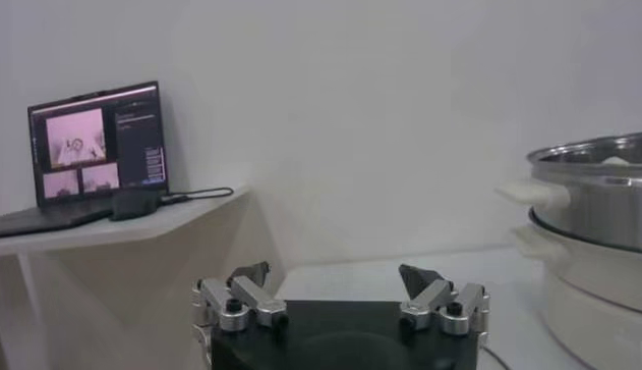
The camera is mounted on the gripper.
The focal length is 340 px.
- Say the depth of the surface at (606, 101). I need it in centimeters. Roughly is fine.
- 62 centimeters
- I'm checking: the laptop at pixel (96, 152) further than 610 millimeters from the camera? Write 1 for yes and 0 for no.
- 1
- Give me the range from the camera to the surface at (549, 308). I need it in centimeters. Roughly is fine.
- 40 centimeters
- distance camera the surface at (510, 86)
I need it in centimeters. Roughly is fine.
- 65 centimeters
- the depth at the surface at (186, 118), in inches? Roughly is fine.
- 30 inches
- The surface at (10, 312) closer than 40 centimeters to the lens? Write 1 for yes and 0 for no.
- 0
